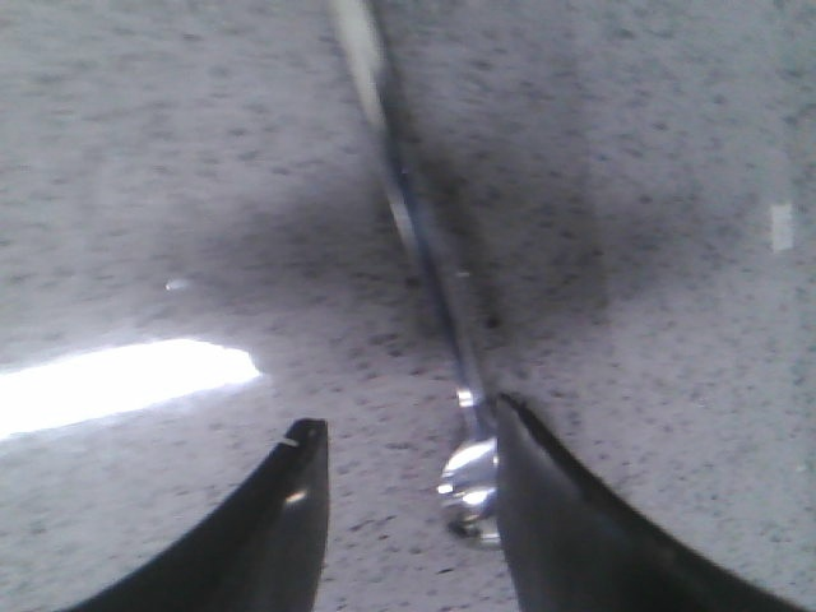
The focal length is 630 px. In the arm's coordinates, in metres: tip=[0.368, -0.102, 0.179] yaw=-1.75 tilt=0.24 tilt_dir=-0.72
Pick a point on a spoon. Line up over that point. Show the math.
Spoon: pixel (466, 490)
Going straight down, the gripper lands at: (388, 367)
Offset right in the image ≈ 0.024 m
Offset up in the image ≈ -0.040 m
Image right, in the arm's axes = (cos(yaw), sin(yaw)) = (cos(-1.75), sin(-1.75)) = (-0.178, -0.984)
Image up, in the arm's axes = (-sin(yaw), cos(yaw)) = (0.984, -0.178)
Move = offset right * image right + offset up * image up = 0.024 * (-0.178, -0.984) + (-0.040) * (0.984, -0.178) = (-0.044, -0.016) m
New position = tip + move = (0.368, -0.102) + (-0.044, -0.016) = (0.324, -0.118) m
Distance to move = sqrt((-0.044)^2 + (-0.016)^2) = 0.047 m
Lined up before the move (within 0.02 m)? 0.047 >= 0.02, so no
